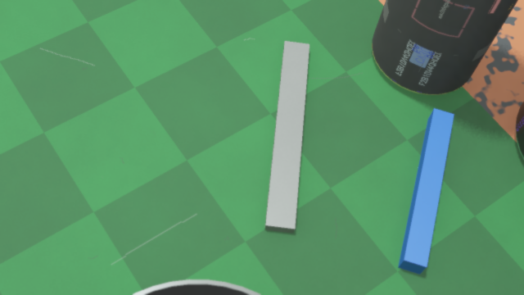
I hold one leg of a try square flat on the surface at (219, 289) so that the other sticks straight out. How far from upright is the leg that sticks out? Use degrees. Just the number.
89
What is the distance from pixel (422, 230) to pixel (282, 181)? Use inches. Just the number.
2.5
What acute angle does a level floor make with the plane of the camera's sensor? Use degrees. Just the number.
30
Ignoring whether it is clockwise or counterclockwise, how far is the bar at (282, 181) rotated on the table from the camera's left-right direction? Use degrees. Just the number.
84
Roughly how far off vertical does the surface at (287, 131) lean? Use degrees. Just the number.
90
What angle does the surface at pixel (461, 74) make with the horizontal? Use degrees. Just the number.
90
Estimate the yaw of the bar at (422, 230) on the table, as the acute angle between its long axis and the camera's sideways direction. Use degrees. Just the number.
73
